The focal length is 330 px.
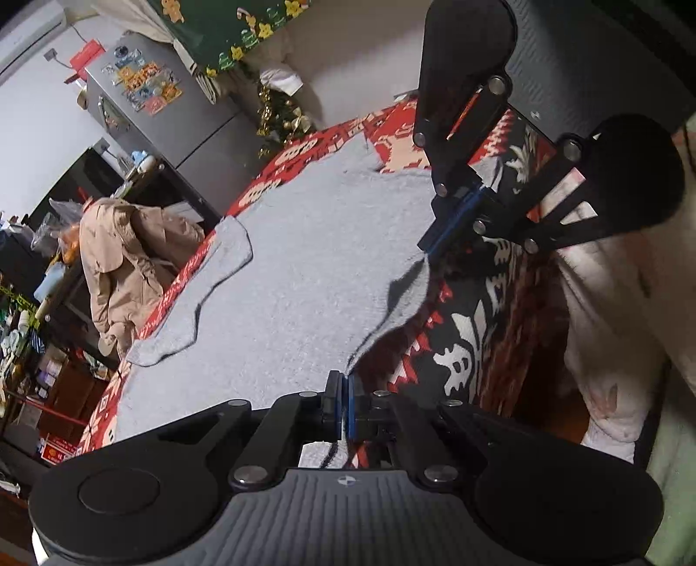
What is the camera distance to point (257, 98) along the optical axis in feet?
4.497

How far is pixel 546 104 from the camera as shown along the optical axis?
0.289ft

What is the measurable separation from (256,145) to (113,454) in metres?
1.869

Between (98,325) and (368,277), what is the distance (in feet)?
3.932

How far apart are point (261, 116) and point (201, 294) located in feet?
4.575

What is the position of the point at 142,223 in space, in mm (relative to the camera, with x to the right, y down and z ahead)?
(-701, -282, 930)

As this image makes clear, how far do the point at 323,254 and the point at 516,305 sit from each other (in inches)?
7.03

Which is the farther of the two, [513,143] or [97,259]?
[97,259]

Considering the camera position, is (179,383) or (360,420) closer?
(360,420)

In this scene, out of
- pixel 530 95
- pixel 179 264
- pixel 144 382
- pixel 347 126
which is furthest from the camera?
pixel 179 264

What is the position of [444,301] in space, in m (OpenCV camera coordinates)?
(0.061, -0.003, 0.197)

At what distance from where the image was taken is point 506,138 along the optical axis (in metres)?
0.260

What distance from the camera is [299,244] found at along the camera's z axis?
0.345 m

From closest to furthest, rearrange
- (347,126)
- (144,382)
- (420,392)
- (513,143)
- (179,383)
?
1. (420,392)
2. (513,143)
3. (179,383)
4. (144,382)
5. (347,126)

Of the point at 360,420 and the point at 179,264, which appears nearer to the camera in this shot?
the point at 360,420

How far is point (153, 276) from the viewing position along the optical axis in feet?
3.023

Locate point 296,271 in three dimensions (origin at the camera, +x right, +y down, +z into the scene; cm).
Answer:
(-4.9, -3.3, 31.3)

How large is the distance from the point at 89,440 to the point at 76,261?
47.38 inches

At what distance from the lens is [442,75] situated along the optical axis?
111 mm

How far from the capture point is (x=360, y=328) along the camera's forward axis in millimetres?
221

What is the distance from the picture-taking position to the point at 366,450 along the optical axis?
0.165 meters

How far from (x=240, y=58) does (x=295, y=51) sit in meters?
0.261

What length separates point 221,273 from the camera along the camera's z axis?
41.2 cm
